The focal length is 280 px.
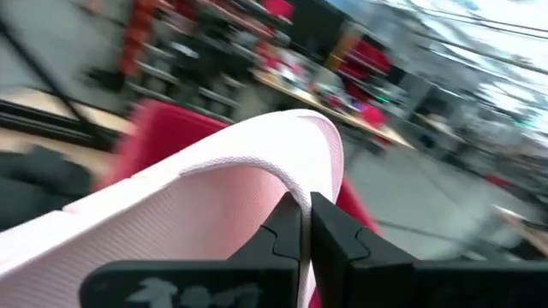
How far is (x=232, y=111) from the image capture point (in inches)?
91.20

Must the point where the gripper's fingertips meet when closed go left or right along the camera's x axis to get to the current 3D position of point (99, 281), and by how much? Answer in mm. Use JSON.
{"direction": "left", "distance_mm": 33}

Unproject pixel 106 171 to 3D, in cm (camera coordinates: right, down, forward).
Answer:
(-35.9, 3.4, 58.6)

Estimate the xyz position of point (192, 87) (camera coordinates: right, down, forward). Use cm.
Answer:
(-65.4, -53.3, 217.5)

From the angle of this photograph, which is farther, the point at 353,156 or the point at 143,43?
the point at 353,156

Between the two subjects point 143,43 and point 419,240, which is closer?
point 143,43

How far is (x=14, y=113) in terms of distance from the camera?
58.4 centimetres

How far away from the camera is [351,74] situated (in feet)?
14.616

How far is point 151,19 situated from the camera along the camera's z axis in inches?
83.40

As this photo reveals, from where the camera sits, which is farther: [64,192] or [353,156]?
[353,156]

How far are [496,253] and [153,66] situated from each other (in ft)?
9.776

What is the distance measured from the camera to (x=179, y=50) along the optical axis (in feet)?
6.710

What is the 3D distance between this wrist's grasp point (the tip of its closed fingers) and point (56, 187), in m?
0.518

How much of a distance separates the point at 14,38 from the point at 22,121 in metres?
0.175

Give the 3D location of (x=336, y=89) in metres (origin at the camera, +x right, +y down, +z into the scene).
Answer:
(0.636, -0.686, 2.875)

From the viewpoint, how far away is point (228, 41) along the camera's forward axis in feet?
6.851

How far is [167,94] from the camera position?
7.123ft

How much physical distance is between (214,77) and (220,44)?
25.3 cm

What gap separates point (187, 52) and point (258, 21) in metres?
0.570

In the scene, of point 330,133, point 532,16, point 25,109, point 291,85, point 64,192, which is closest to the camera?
point 330,133

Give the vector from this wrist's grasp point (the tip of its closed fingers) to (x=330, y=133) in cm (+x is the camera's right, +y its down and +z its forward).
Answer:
(2.4, -3.3, 6.6)

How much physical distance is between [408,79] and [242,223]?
4.975 m

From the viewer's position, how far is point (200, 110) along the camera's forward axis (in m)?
2.267

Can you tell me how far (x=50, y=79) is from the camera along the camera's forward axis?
53.6 centimetres

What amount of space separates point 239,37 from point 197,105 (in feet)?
2.061

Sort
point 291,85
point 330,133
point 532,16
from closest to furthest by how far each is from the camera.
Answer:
point 330,133 → point 291,85 → point 532,16

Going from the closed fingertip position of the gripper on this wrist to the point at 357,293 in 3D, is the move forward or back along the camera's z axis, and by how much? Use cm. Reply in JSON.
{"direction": "back", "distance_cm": 5.5}
